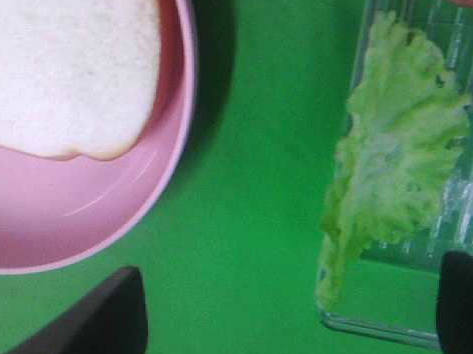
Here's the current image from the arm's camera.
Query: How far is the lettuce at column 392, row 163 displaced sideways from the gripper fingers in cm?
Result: 5.1 to the right
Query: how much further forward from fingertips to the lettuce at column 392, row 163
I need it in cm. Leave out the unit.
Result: 10.6
